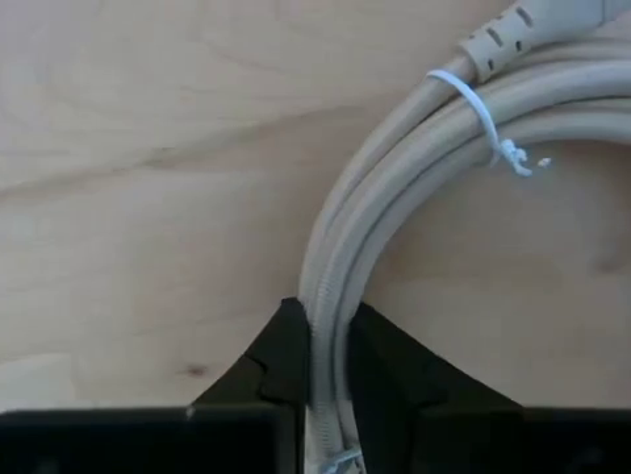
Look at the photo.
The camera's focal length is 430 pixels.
[INFO] the spot at pixel <352, 246> range from camera: 10.1 cm
[INFO] the spot at pixel <88, 136> range from camera: 10.2 cm
[INFO] the spot at pixel <506, 249> range from camera: 11.4 cm
